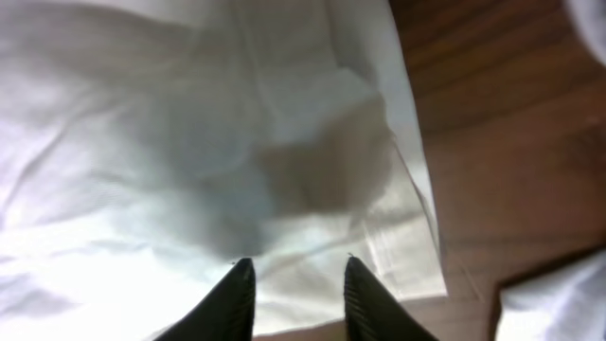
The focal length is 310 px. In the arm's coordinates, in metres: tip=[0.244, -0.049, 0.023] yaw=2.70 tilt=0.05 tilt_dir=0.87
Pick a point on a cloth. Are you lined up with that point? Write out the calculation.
Cloth: pixel (199, 152)
Going straight down, the gripper lands at: (301, 216)
Gap right in the picture ≈ -0.038 m
Gap up in the picture ≈ 0.029 m
Picture right, in the arm's axes = (cos(yaw), sin(yaw)) = (cos(2.70), sin(2.70)) = (-0.904, 0.427)
Picture up, in the arm's axes = (-sin(yaw), cos(yaw)) = (-0.427, -0.904)
Move = gap right * picture right + gap up * picture up = -0.038 * (-0.904, 0.427) + 0.029 * (-0.427, -0.904) = (0.022, -0.042) m
Target = tip + move = (0.244, -0.049) + (0.022, -0.042) = (0.266, -0.091) m
Distance to move = sqrt(0.022^2 + (-0.042)^2) = 0.047 m
Lined up (within 0.02 m)? 0.047 >= 0.02, so no
